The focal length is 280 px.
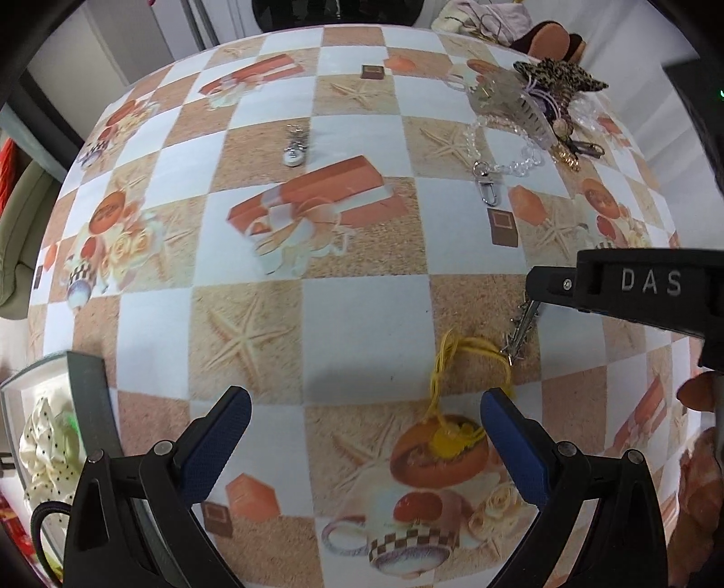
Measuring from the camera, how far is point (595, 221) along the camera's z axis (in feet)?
0.534

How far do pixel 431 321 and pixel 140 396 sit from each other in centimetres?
17.9

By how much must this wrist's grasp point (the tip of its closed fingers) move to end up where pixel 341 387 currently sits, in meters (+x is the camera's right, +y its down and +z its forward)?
(-0.011, 0.003, 0.001)

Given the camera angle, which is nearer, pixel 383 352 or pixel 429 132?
pixel 383 352

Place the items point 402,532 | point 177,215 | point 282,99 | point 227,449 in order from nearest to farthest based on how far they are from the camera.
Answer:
point 227,449
point 402,532
point 177,215
point 282,99

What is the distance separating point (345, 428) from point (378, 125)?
0.193 meters

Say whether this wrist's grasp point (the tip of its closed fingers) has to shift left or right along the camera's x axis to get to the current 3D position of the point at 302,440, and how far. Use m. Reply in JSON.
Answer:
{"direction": "left", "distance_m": 0.031}

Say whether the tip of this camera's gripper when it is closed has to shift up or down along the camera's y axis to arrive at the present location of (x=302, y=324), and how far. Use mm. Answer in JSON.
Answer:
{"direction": "up", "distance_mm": 27}

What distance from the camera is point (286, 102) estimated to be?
17.0 cm

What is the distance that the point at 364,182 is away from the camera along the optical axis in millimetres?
156

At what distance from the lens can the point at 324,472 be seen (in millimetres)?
122

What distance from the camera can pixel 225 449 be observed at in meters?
0.081

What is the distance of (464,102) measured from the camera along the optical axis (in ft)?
0.588

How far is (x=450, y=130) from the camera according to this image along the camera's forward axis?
170 millimetres

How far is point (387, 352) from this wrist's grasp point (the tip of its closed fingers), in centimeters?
1.9

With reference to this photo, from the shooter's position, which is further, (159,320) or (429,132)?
(429,132)

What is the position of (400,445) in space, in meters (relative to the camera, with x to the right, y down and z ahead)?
(0.018, 0.068, 0.127)

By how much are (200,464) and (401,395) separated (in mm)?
96

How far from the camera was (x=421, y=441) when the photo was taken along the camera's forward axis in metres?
0.128

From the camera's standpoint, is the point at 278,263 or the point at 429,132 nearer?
the point at 278,263

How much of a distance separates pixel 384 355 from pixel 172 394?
0.123 metres

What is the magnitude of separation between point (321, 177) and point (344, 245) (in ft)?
0.164

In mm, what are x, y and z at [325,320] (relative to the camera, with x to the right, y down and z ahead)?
(-20, 6, 139)

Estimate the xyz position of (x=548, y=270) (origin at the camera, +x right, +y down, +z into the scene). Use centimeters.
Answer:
(9.3, -1.9, 11.8)

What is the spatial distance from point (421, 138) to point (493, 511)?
0.246 m

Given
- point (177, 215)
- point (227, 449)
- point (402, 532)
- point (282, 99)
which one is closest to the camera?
point (227, 449)

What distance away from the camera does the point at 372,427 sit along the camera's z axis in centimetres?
12.8
